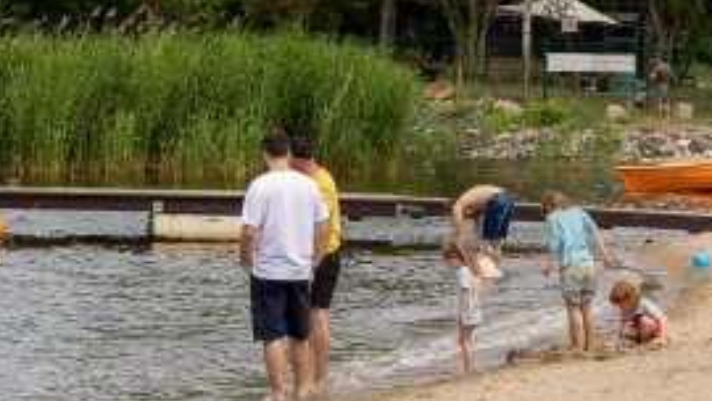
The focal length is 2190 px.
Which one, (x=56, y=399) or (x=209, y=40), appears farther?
(x=209, y=40)

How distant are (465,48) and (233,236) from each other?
4056 cm

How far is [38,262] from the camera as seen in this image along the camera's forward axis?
2850 cm

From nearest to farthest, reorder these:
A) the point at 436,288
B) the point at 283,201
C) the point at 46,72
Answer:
1. the point at 283,201
2. the point at 436,288
3. the point at 46,72

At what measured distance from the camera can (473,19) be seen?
66849 mm

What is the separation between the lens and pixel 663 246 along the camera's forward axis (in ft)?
99.9

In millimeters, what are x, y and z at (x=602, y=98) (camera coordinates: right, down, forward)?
(6671, -2751, 59503)

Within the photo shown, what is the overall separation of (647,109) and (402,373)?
38.6 m

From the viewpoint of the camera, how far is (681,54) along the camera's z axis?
69.8 m

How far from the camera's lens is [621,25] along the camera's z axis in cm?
6775

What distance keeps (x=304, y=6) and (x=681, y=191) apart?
35.9m

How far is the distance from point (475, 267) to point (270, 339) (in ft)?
8.52

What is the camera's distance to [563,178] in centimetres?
4371

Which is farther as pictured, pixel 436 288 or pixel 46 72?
pixel 46 72

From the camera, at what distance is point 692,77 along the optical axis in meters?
74.3

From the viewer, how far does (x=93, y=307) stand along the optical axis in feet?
79.3

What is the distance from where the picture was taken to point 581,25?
6902cm

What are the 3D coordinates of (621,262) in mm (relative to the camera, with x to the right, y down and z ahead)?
(3471, 810, 28868)

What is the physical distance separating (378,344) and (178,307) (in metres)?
3.53

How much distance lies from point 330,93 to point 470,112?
60.7 ft

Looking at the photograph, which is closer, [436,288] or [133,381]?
[133,381]

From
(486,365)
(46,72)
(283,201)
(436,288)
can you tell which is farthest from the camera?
(46,72)

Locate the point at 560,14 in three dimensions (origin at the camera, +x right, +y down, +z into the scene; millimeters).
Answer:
(5996, -5459, 64424)
